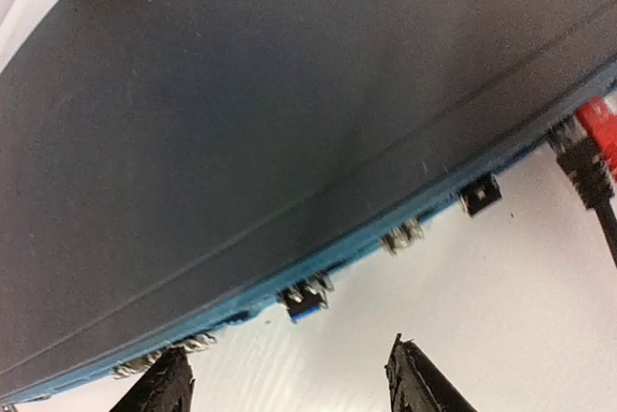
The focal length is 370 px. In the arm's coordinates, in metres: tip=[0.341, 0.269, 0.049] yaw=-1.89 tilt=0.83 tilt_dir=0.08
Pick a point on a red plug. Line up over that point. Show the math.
Red plug: pixel (608, 133)
Where the gripper would land: (341, 339)
Offset right in the picture ≈ 0.106 m
Offset up in the picture ≈ 0.061 m
Picture right, in the arm's axes = (cos(yaw), sin(yaw)) = (cos(-1.89), sin(-1.89)) = (-0.314, -0.949)
Picture up, in the arm's axes = (-sin(yaw), cos(yaw)) = (0.949, -0.314)
Move = offset right × picture right + offset up × picture up = 0.106 × (-0.314, -0.949) + 0.061 × (0.949, -0.314) = (0.025, -0.120) m
Target = tip + move = (0.341, 0.269) + (0.025, -0.120) = (0.366, 0.149) m
Distance to move = √(0.025² + (-0.120)²) = 0.123 m
Lined up before the move (within 0.02 m)? 0.123 ≥ 0.02, so no
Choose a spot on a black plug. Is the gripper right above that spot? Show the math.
Black plug: pixel (586, 170)
Where the gripper would land: (341, 339)
Offset right in the picture ≈ 0.095 m
Offset up in the picture ≈ 0.050 m
Picture right, in the arm's axes = (cos(yaw), sin(yaw)) = (cos(-1.89), sin(-1.89)) = (-0.314, -0.949)
Picture up, in the arm's axes = (-sin(yaw), cos(yaw)) = (0.949, -0.314)
Move = offset right × picture right + offset up × picture up = 0.095 × (-0.314, -0.949) + 0.050 × (0.949, -0.314) = (0.018, -0.106) m
Target = tip + move = (0.341, 0.269) + (0.018, -0.106) = (0.359, 0.163) m
Distance to move = √(0.018² + (-0.106)²) = 0.108 m
Lined up (within 0.02 m)? 0.108 ≥ 0.02, so no
